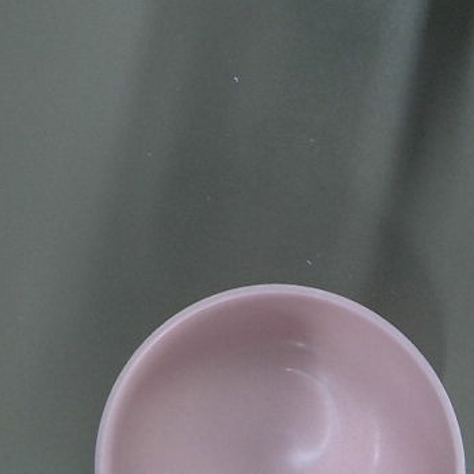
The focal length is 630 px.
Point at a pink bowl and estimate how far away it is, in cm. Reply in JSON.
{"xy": [276, 428], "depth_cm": 28.1}
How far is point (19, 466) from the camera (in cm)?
29.1
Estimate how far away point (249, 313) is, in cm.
25.5
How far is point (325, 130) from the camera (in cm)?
28.9
